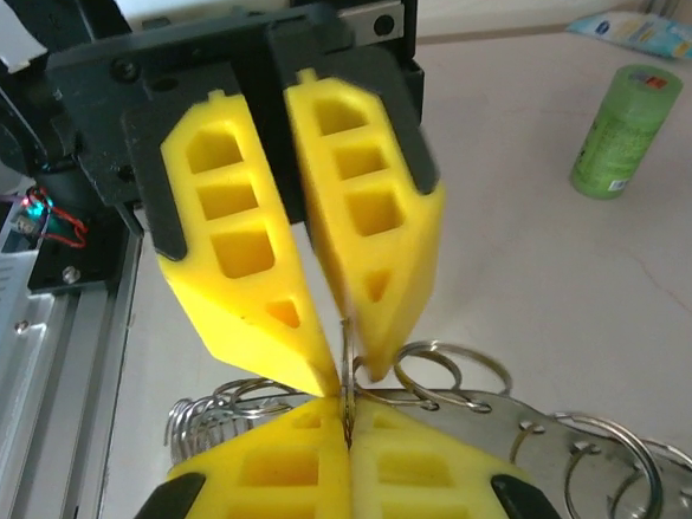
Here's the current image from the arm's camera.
Say the depth of point <124, 164>. Use millimetres.
=> 125 millimetres.
How far is point <291, 183> from me, looking through this camera in millimetres?
=> 143 millimetres.
At what distance from the camera does point <117, 216> appear in millimetres?
=> 404 millimetres.
checking depth order, point <452, 174> or point <379, 88> nearer the camera?
=> Point <379, 88>.
